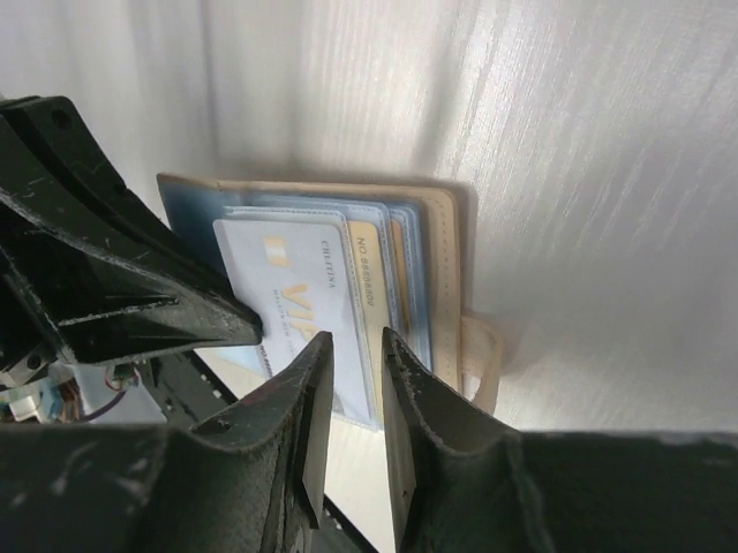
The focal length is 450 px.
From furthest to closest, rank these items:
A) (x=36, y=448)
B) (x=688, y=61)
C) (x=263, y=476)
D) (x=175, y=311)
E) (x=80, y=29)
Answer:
(x=80, y=29) → (x=175, y=311) → (x=688, y=61) → (x=263, y=476) → (x=36, y=448)

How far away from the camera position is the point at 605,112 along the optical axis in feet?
0.326

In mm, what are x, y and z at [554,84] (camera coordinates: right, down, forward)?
(43, -46, 105)

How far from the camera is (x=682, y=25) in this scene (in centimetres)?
8.6

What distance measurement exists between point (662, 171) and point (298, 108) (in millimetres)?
123

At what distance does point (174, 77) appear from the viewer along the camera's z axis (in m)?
0.226

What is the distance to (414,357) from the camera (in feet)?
0.378

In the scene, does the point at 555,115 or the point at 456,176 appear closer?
the point at 555,115

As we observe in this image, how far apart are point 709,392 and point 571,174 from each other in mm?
60

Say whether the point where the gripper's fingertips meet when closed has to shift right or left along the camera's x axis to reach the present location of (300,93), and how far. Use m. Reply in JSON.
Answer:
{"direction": "left", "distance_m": 0.022}

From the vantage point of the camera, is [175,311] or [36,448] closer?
[36,448]

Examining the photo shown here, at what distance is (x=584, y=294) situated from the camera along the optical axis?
11.6 cm

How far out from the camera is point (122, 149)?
30.6cm

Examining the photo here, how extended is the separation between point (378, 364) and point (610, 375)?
7.9 cm

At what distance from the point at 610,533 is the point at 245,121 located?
20.0 centimetres

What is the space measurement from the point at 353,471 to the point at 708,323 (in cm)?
18.0

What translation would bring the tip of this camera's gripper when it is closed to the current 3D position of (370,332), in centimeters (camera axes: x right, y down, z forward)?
(0.4, -0.1, 1.6)

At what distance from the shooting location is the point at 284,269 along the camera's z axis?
168mm

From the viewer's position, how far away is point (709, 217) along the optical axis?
9.2 cm

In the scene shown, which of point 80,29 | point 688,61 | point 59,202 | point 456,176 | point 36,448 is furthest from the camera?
point 80,29

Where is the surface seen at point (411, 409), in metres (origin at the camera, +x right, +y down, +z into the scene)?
(0.008, 0.025, 0.086)

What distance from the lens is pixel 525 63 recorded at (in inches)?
4.25

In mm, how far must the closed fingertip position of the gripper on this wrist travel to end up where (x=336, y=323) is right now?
24

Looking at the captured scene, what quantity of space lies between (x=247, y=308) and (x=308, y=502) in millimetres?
100

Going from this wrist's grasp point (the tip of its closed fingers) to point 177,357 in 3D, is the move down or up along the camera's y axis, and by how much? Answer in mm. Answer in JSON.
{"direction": "down", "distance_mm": 43}

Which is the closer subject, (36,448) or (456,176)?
(36,448)

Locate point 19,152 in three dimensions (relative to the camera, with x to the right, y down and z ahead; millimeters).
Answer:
(-120, -44, 153)
